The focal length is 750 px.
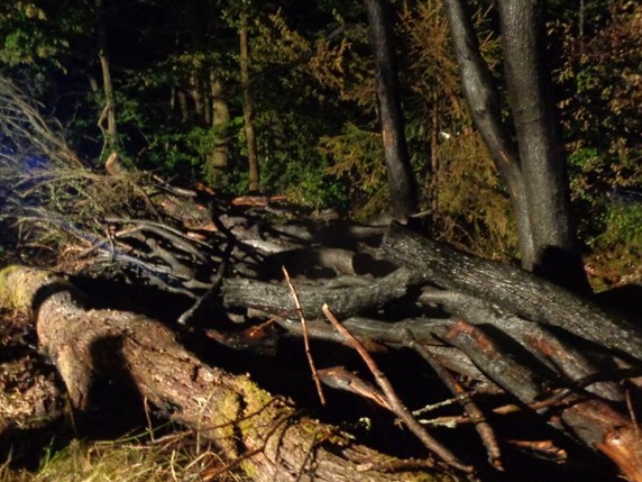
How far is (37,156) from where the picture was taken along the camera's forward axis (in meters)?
10.4

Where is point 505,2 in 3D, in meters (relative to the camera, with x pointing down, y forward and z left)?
(-1.67, 5.25, -1.29)

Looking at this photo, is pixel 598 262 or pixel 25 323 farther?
pixel 598 262

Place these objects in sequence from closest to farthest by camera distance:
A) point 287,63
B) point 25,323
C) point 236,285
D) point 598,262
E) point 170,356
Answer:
point 170,356, point 236,285, point 25,323, point 598,262, point 287,63

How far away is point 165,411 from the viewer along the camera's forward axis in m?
4.93

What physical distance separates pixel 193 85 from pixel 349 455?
432 inches

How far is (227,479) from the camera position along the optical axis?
420cm

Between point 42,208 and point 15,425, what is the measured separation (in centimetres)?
385

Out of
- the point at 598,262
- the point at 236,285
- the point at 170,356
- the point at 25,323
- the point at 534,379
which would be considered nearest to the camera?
the point at 534,379

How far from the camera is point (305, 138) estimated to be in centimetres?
1147

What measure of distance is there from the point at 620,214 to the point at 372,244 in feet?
13.3

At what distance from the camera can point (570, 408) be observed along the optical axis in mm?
3872

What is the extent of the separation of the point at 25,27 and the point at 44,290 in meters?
6.81

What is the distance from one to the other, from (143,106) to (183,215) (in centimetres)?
647

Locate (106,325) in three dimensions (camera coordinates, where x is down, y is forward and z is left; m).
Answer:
(0.62, 5.54, 1.58)

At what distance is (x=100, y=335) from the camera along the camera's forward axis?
548 centimetres

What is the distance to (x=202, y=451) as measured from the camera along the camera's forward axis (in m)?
4.43

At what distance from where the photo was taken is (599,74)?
8.24 m

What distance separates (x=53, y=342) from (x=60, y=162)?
3972 mm

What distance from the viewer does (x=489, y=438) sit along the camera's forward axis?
3.89 meters

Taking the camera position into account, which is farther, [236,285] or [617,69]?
[617,69]

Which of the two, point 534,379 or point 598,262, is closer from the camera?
point 534,379

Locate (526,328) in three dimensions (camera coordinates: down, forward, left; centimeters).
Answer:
(52, 445, -122)
